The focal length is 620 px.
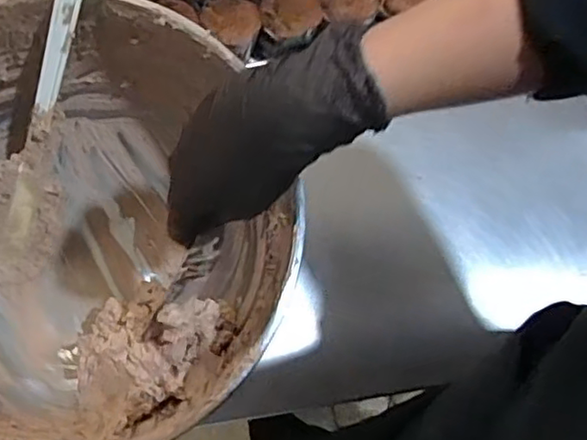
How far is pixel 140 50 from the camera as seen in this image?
0.483m

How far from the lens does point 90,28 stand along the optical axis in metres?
0.467

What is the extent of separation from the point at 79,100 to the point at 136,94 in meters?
0.054

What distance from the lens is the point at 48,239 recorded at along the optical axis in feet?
1.726

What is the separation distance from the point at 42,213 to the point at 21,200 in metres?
0.022

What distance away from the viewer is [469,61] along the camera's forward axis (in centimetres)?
31.7

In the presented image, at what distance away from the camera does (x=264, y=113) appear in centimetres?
31.0

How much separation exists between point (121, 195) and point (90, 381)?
0.600 ft

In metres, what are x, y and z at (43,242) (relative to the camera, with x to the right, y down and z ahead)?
(-0.226, 0.021, 0.524)

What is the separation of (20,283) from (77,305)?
56mm

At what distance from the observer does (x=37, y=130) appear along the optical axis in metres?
0.463

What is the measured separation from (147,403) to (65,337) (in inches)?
5.32

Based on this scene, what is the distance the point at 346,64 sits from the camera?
30.5 centimetres

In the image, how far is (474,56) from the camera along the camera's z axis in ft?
1.037

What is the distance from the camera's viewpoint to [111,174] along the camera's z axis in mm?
570

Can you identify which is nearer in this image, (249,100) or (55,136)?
(249,100)

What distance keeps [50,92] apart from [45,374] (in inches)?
9.50

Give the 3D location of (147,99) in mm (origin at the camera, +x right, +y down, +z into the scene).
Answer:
(-131, -108, 537)

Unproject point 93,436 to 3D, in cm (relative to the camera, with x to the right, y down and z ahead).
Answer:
(-14.7, 16.0, 43.5)
